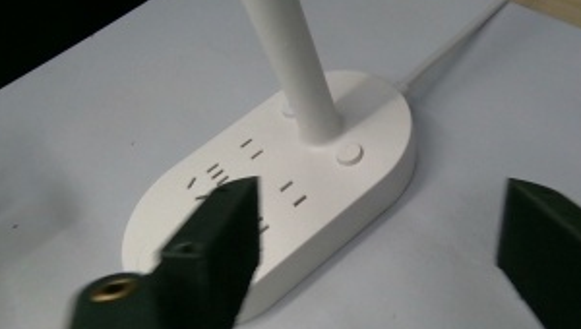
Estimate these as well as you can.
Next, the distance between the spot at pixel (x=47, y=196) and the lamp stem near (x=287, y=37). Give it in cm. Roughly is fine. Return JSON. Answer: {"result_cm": 24}
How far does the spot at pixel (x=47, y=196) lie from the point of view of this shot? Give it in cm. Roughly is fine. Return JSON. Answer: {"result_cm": 33}
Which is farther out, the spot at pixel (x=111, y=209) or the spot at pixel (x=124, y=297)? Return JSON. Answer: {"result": "spot at pixel (x=111, y=209)"}
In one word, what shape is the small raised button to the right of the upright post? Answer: Round
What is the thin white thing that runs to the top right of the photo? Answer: It is a white cord.
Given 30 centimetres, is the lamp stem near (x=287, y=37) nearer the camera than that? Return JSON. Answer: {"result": true}
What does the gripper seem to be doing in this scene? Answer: The gripper seems to be reaching toward a white power strip on a table.
